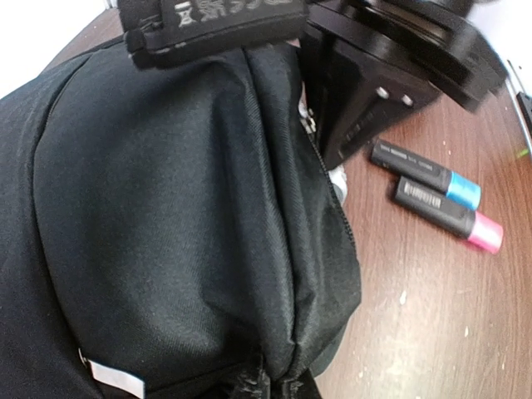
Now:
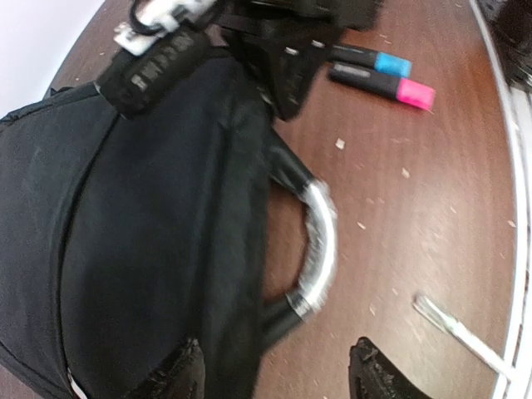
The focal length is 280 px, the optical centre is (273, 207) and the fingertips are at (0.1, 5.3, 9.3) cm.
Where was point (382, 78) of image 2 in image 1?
[455, 211]
